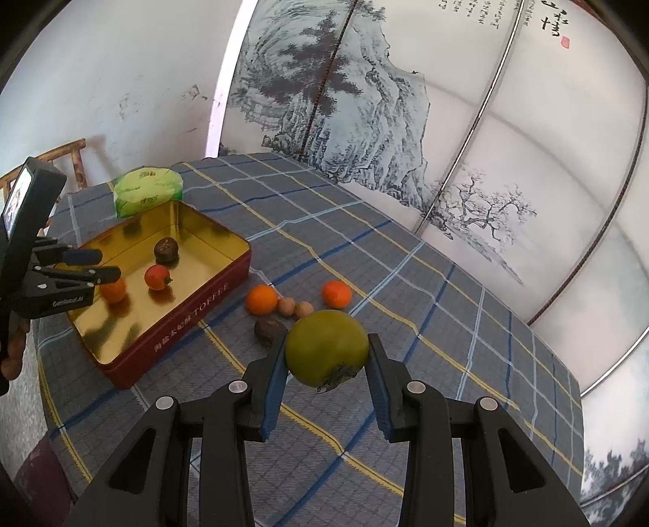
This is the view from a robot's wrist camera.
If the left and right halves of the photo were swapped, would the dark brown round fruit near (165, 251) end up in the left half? No.
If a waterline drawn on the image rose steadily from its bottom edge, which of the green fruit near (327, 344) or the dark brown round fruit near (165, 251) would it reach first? The green fruit.
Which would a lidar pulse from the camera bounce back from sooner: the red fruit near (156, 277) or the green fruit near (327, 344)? The green fruit.
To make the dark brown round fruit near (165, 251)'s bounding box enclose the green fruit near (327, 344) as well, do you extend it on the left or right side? Right.
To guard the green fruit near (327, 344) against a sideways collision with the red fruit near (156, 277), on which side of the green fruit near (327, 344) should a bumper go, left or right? Left.
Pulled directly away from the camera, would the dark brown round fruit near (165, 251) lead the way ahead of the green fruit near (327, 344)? Yes.
